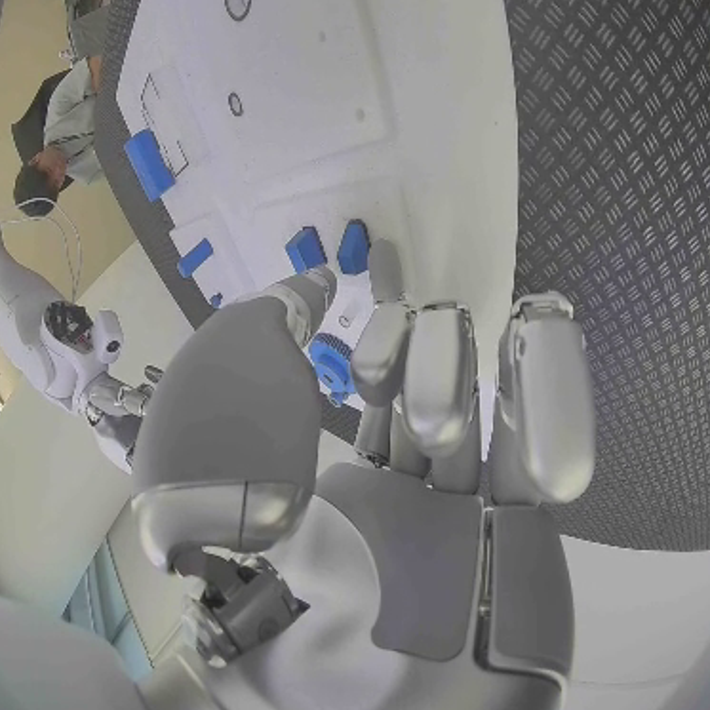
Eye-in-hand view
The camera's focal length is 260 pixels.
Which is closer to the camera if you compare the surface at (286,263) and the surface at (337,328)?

the surface at (286,263)

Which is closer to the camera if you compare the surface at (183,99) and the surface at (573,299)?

the surface at (573,299)

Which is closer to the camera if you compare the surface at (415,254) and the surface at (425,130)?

the surface at (425,130)

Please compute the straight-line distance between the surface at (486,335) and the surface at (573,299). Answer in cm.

5.0 cm

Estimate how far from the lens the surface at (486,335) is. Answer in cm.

13.4 cm

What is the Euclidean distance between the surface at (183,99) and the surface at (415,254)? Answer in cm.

18.8 cm

